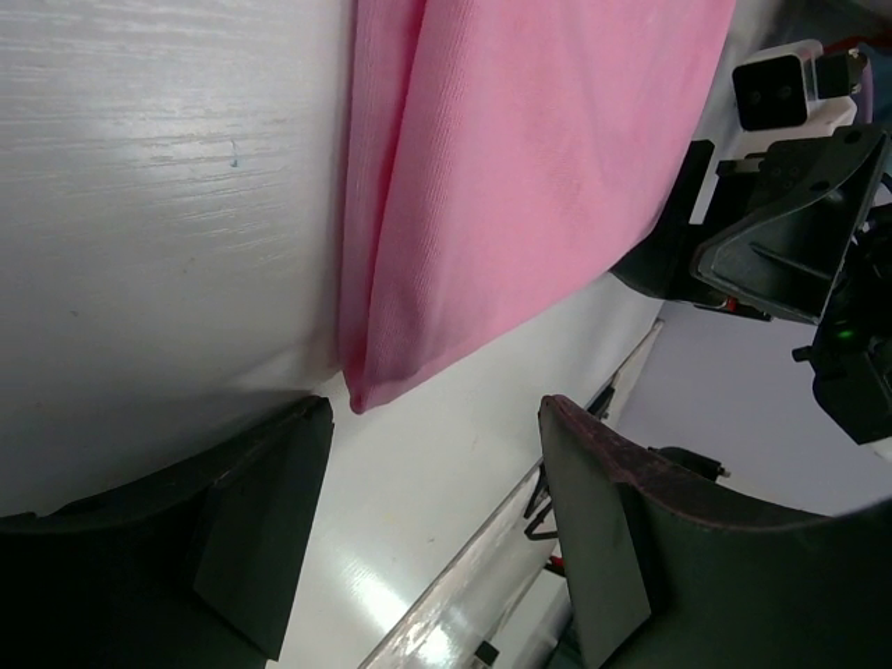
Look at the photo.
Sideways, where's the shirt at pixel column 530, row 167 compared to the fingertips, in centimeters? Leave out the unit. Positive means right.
3
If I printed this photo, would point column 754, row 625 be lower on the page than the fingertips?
yes
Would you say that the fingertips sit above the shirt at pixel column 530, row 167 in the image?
no
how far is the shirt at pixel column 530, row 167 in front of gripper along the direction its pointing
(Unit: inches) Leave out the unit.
2
